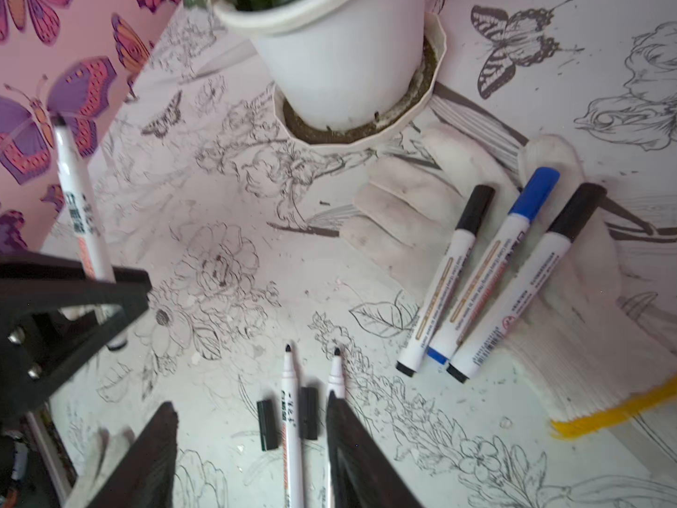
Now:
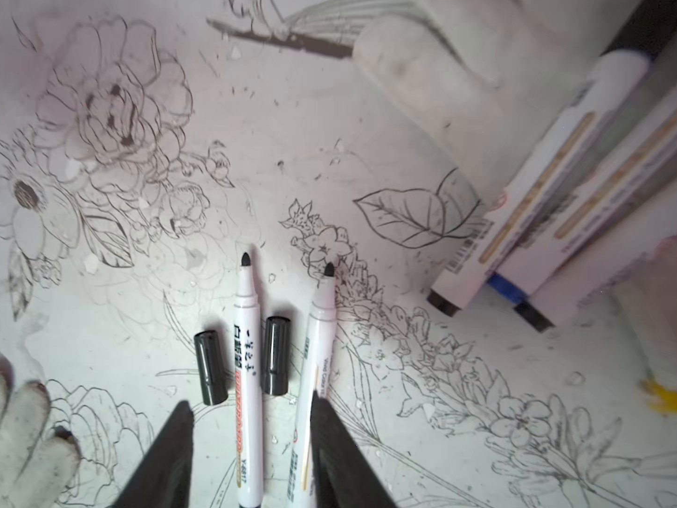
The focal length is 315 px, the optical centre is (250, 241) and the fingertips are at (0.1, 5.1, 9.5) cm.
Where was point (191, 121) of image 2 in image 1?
[257, 271]
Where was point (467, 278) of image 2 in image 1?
[412, 350]
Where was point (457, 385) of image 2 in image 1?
[430, 432]
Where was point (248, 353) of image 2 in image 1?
[290, 409]
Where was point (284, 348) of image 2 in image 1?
[313, 409]
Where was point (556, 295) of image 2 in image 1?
[463, 357]
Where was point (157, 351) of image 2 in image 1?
[233, 418]
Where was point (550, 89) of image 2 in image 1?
[438, 246]
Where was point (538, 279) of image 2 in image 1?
[452, 349]
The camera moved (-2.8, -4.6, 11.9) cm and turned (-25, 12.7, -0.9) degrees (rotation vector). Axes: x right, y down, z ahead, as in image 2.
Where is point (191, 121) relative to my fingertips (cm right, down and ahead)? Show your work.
Match in image 1: (257, 271)
Lens distortion: small
Without the rotation = (257, 271) rotated by (25, -12.7, 0.9) degrees = (184, 127)
Disparity in x = 184 - 191 = -7 px, too small to triangulate
Depth by eye ≈ 17.3 cm
Right of the camera ≈ -3.2 cm
Down from the camera ≈ -6.2 cm
From the fingertips = (right, down, depth) - fingertips = (-3.2, -6.2, 17.3) - (0.1, 5.1, 9.5) = (-3.3, -11.3, 7.8) cm
Would the fingertips close on that exact spot? no
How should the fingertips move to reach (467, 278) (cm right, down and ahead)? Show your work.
Match in image 1: (412, 350)
Lens distortion: small
Without the rotation = (412, 350) rotated by (25, -12.7, 0.9) degrees = (325, 207)
Disparity in x = 325 - 467 = -142 px
Pixels from centre = 325 - 250 = 75 px
Depth = (focal length * move right - pixels from centre * move ahead) / disparity = (315 * (-2.8) - 75 * 11.9) / (-142) = (-882 - 892.5) / (-142) = -1774.5 / (-142) = 12.5 cm
Right of the camera = (x - centre x) * depth / focal length = (467 - 250) * 12.5 / 315 = 8.6 cm
Down from the camera = (y - centre y) * depth / focal length = (278 - 241) * 12.5 / 315 = 1.5 cm
From the fingertips = (right, down, depth) - fingertips = (8.6, 1.5, 12.5) - (0.1, 5.1, 9.5) = (8.5, -3.6, 3.0) cm
Would the fingertips close on that exact spot? no
